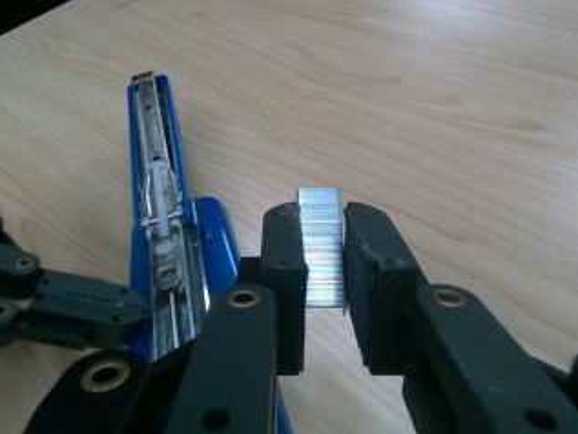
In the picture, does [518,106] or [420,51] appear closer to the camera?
[518,106]

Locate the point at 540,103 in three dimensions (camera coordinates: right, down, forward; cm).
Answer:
(15.0, -6.8, 23.4)

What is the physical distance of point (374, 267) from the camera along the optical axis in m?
0.072

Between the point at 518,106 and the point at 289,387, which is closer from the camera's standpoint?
the point at 289,387

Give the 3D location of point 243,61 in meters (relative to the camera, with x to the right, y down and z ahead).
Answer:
(-0.035, -0.121, 0.307)

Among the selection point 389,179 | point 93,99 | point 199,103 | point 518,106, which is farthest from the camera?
point 93,99

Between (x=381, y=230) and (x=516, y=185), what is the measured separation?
0.153 m

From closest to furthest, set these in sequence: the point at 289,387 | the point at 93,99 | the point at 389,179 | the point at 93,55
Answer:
the point at 289,387, the point at 389,179, the point at 93,99, the point at 93,55

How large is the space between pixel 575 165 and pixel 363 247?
7.30 inches

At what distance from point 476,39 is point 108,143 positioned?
269mm

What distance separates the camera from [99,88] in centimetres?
31.0

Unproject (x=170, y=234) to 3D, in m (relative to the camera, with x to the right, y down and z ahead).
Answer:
(-0.051, 0.007, 0.171)

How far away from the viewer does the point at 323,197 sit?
100mm

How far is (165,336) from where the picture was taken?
0.481 ft

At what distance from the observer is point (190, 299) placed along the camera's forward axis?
0.152m

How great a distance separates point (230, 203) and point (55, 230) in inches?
4.01

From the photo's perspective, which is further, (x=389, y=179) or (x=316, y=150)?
(x=316, y=150)

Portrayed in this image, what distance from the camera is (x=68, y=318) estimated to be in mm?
140

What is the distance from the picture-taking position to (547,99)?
0.236 meters

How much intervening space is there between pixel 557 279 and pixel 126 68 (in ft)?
1.078

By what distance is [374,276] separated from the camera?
72mm

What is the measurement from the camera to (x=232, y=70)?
30.1 cm

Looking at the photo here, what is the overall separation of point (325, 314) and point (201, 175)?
0.374 feet
